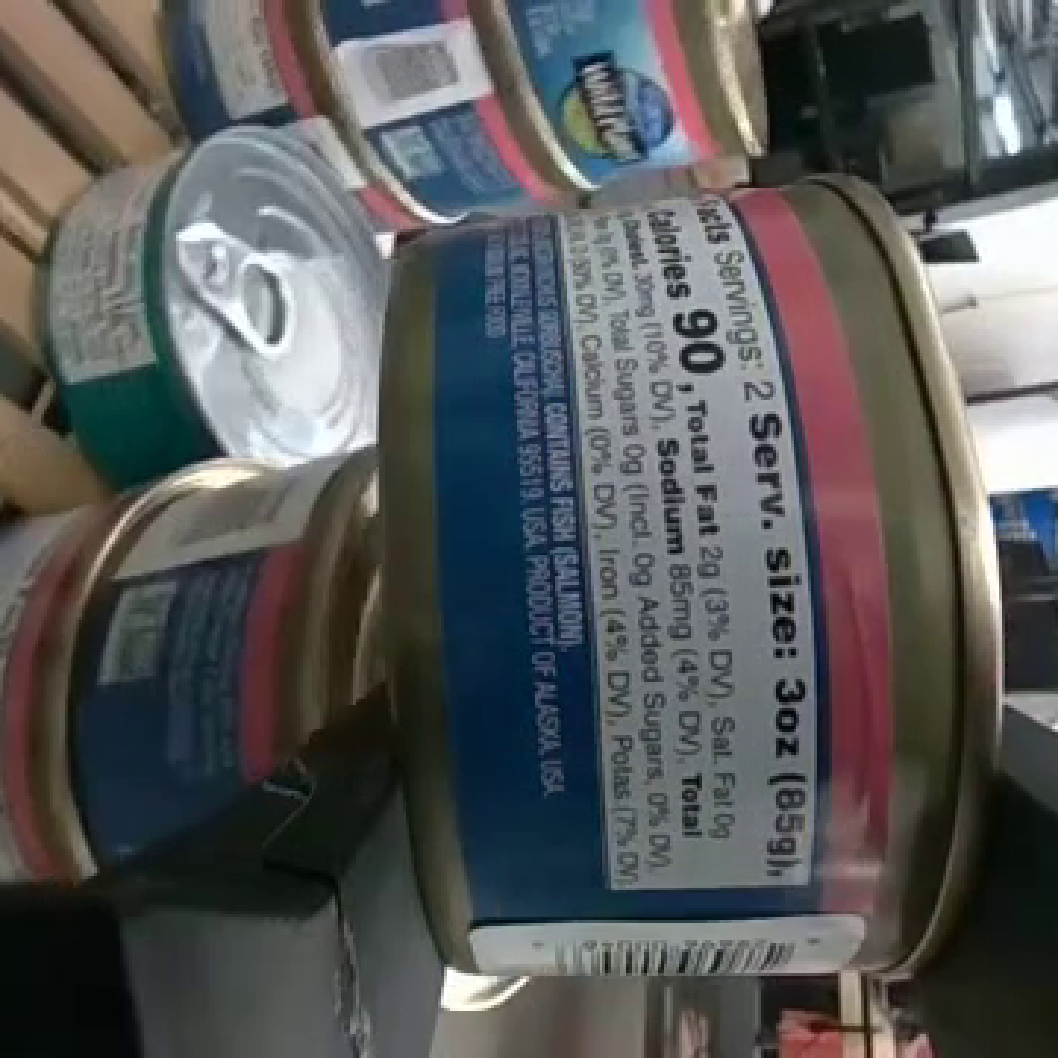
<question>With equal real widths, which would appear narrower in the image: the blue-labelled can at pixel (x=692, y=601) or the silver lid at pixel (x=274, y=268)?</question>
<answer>the silver lid</answer>
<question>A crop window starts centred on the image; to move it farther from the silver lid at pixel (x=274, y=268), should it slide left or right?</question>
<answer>right</answer>
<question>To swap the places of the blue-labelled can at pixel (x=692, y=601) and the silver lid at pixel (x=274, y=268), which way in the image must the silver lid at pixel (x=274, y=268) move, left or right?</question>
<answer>right</answer>
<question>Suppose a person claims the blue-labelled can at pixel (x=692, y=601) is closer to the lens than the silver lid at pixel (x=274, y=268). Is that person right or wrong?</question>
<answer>right</answer>
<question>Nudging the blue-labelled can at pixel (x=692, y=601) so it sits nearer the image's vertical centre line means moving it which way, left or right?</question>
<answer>left</answer>
